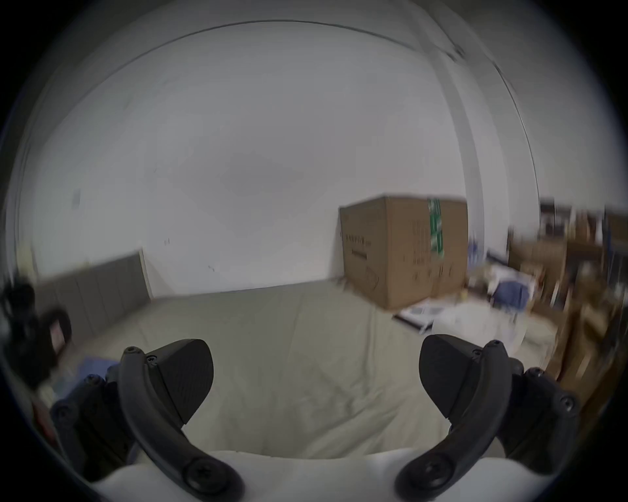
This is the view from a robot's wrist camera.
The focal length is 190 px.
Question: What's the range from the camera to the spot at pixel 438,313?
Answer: 57.7 centimetres.

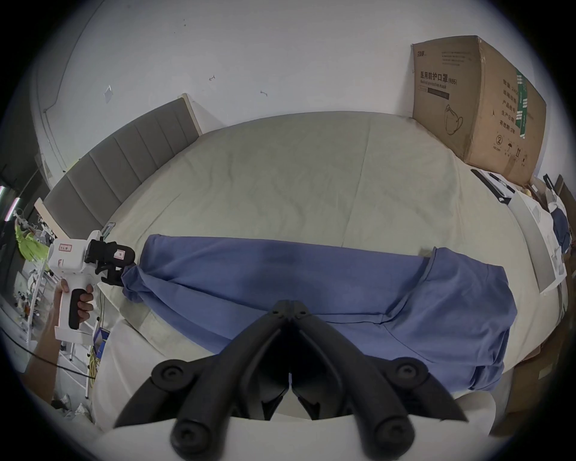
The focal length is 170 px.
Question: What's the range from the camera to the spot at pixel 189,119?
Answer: 94.3 centimetres.

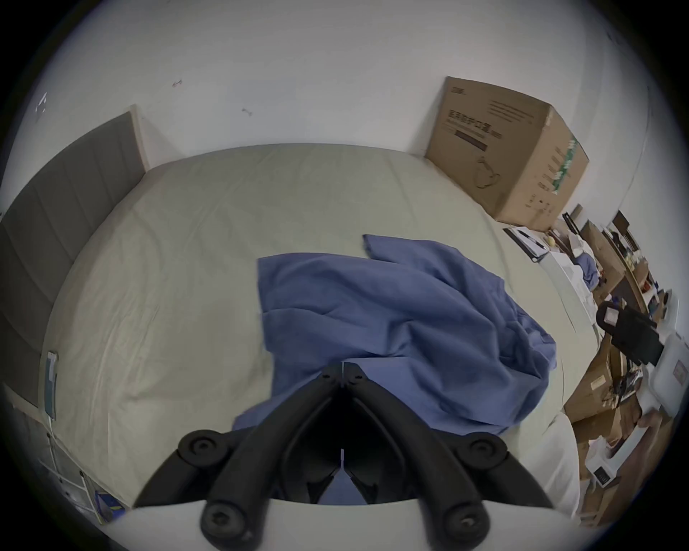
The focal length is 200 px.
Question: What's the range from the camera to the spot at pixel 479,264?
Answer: 40.9 centimetres.

